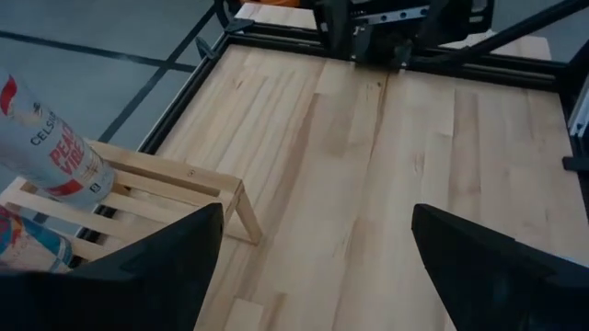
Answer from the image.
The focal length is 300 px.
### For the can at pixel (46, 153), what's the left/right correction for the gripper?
Taken left-right from the claw, the can at pixel (46, 153) is located 21.8 centimetres to the left.

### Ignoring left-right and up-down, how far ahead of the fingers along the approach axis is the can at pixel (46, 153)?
The approach-axis offset between the TCP and the can at pixel (46, 153) is 13.6 centimetres.

